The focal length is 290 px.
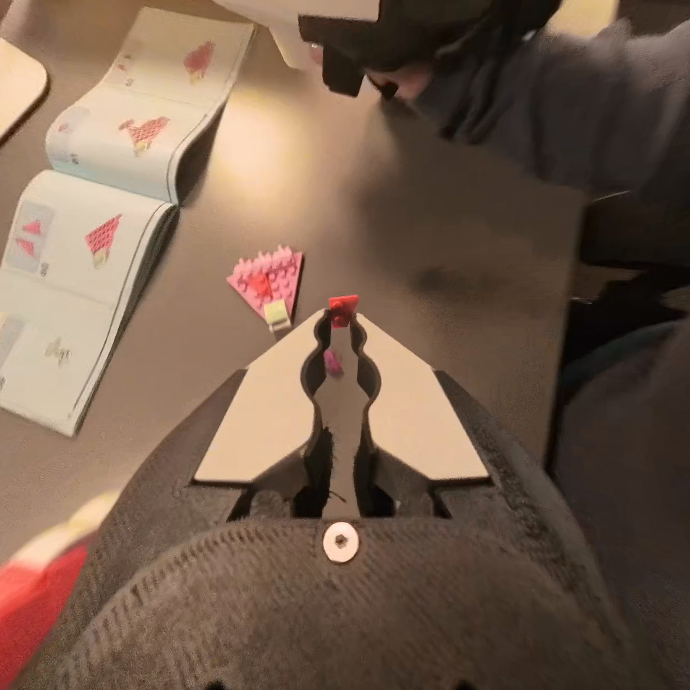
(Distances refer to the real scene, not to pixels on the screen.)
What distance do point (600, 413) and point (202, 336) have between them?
289mm

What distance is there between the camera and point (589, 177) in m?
0.208

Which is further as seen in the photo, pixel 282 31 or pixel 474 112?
pixel 474 112

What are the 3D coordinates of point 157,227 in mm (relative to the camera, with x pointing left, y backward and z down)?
(149, -231, -94)

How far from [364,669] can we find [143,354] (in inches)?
9.73

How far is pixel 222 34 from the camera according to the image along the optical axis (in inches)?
10.68

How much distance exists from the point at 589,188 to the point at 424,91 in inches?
5.54

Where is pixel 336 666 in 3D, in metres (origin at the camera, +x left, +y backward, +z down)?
(0.001, -0.038, 0.042)

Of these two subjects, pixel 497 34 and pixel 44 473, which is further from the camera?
pixel 44 473

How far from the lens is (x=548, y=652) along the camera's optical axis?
0.129ft

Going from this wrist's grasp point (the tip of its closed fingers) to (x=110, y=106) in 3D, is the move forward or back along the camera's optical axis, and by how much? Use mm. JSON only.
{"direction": "forward", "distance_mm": 103}

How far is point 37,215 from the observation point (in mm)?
239

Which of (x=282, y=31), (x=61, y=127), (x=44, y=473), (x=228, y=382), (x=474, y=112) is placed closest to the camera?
(x=228, y=382)

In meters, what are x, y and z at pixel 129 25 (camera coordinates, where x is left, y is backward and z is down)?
(0.211, -0.283, -0.312)

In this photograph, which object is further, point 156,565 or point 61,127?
point 61,127

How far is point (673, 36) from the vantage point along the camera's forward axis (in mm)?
169

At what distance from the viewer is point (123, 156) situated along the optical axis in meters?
0.238

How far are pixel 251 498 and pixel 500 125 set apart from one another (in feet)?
0.870

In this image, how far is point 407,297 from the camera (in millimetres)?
215

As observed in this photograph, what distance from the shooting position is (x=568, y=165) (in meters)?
0.208

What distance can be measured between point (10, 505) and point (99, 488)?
69 millimetres

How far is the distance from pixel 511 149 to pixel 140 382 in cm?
32.9

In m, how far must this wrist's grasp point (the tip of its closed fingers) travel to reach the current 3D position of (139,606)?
0.126

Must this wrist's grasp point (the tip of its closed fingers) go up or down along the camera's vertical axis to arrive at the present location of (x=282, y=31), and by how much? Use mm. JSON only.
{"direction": "up", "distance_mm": 154}

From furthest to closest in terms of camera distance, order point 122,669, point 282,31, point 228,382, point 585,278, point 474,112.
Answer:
point 585,278 → point 474,112 → point 282,31 → point 228,382 → point 122,669

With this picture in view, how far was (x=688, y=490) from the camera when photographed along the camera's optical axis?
0.144 metres

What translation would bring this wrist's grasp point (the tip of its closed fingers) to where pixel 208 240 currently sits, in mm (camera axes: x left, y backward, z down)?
(111, -85, -71)
